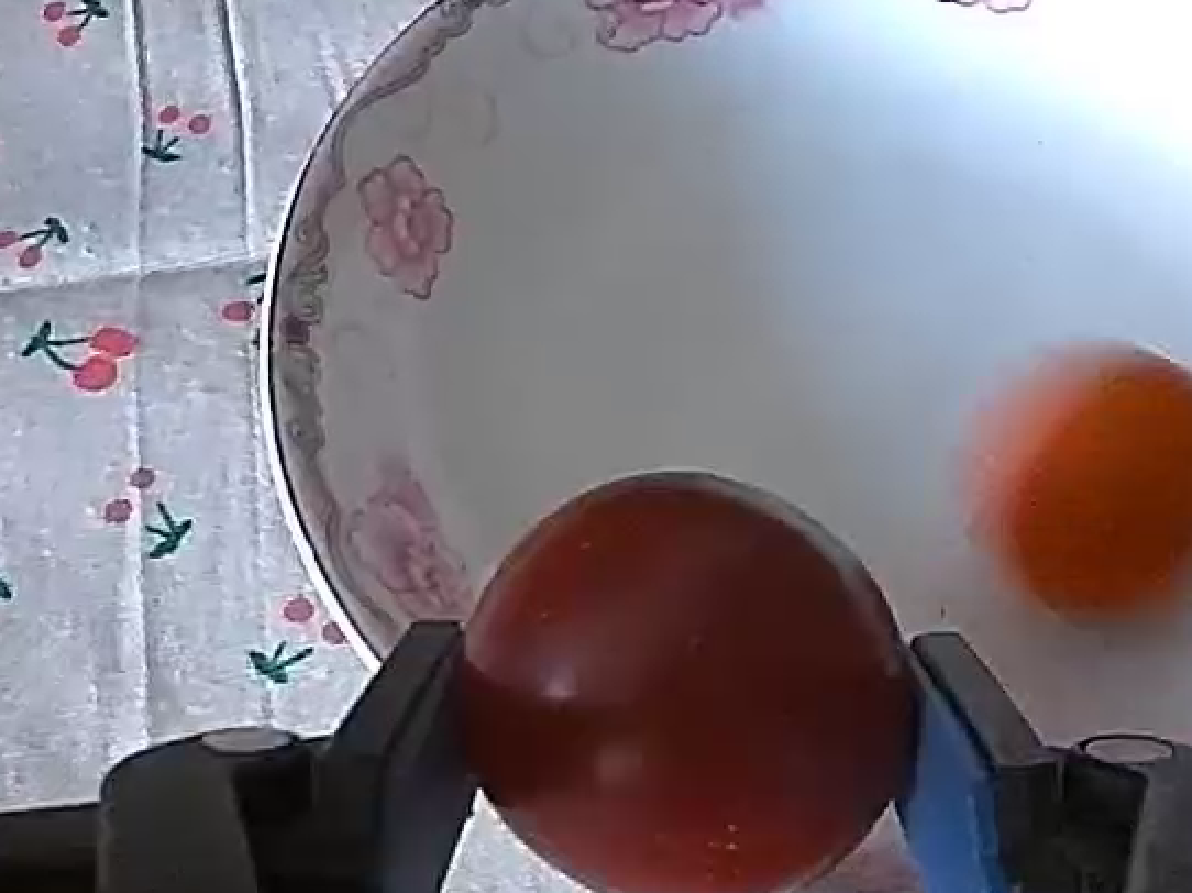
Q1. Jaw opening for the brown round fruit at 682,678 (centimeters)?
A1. 3.9 cm

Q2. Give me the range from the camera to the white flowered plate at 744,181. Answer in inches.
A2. 10.1 in

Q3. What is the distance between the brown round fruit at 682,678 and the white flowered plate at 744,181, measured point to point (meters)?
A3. 0.137 m

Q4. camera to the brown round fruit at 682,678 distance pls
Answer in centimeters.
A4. 12.9 cm

